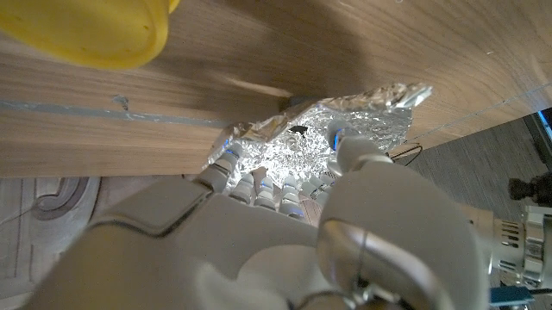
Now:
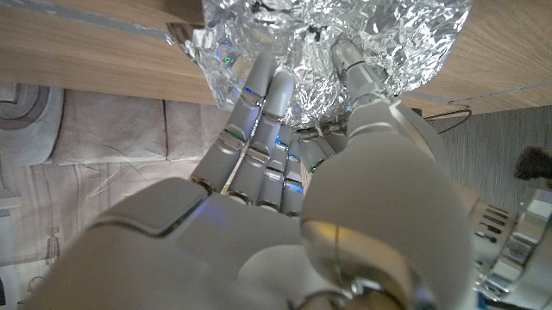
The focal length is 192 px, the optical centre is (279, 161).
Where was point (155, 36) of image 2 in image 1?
[211, 125]
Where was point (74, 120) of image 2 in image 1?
[106, 203]
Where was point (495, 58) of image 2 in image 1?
[418, 111]
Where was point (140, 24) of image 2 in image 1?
[206, 120]
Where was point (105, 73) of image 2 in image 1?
[152, 157]
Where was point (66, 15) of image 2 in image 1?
[163, 120]
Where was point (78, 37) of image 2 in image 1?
[156, 133]
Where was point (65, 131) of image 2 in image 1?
[97, 214]
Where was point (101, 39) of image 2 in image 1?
[172, 132]
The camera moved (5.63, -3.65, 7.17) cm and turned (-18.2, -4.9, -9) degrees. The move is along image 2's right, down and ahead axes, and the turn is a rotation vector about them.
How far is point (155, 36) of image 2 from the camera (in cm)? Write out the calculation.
Match in image 1: (211, 125)
Lens distortion: small, but non-square pixels can throw off triangulation
Estimated depth ≈ 17.8 cm
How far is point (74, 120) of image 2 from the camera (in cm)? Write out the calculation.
Match in image 1: (106, 203)
Lens distortion: small
Corrected for the turn = (106, 203) rotated by (18.2, 4.9, 9) degrees = (134, 116)
Parallax in x = 134 − 74 = 60 px
Pixels from centre = 134 − 279 = -145 px
Depth = (focal length × move right − pixels from centre × move ahead) ÷ parallax = (192 × 5.63 − (-145) × 7.17) ÷ 60 = (1080.96 − (-1039.65)) ÷ 60 = 2120.61 ÷ 60 = 35.3 cm
